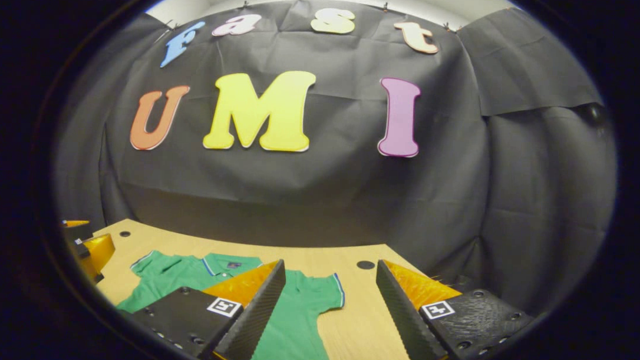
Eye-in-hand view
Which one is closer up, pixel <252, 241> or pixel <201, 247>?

pixel <201, 247>

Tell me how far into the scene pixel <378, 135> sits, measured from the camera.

about 21.8 inches

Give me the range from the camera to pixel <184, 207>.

about 19.7 inches

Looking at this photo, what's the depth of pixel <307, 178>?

about 21.7 inches

